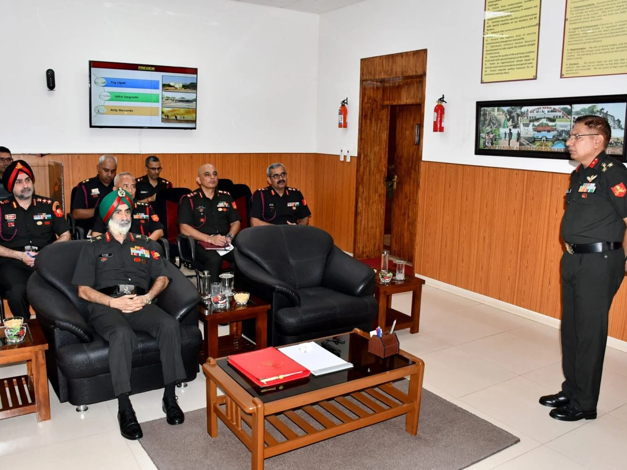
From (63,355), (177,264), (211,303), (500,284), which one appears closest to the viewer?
(63,355)

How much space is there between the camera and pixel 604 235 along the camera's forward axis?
10.3ft

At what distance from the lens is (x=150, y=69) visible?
6.72m

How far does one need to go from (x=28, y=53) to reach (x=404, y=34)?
411cm

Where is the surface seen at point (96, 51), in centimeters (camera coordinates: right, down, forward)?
(-246, -208, 643)

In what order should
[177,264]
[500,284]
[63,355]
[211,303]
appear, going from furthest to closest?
[177,264] > [500,284] > [211,303] > [63,355]

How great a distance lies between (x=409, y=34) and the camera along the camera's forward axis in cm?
632

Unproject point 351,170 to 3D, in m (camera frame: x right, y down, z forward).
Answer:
(0.51, -0.86, 7.51)

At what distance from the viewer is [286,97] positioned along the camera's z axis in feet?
25.7

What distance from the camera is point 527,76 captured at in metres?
5.02

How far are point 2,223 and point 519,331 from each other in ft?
13.8

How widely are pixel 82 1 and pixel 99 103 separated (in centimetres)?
111

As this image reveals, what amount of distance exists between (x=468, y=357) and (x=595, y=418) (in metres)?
1.03

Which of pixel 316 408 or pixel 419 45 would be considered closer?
pixel 316 408

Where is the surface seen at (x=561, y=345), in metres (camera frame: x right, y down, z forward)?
(1.49, 0.66, 3.38)

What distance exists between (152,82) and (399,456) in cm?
542

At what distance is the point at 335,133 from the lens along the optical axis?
7736 mm

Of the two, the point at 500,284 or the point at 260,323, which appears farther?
the point at 500,284

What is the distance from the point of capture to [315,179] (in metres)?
8.27

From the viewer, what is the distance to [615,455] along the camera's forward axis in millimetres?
2962

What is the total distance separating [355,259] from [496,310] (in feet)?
6.00

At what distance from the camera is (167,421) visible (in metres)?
3.17

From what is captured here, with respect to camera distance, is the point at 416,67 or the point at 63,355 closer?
the point at 63,355
